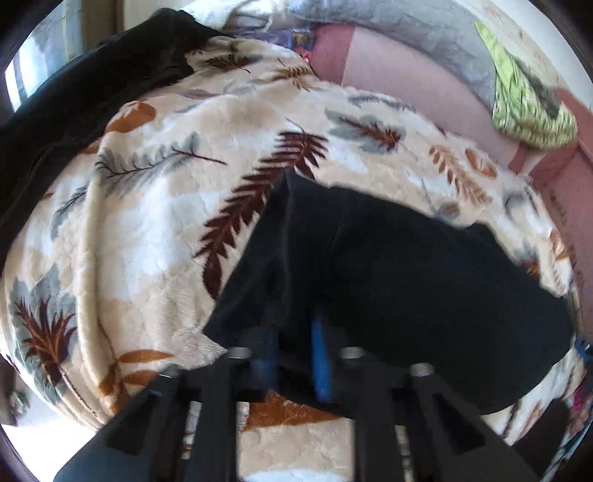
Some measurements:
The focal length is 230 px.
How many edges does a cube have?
Twelve edges

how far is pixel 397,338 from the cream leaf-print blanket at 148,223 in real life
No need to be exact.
They're about 206mm apart.

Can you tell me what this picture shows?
A dark piece of cloth lies on a cream leaf-print blanket spread over pink furniture, with other fabrics around it and a gripper in the foreground.

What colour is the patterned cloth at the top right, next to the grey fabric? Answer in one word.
Green

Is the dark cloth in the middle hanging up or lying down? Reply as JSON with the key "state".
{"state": "lying down"}

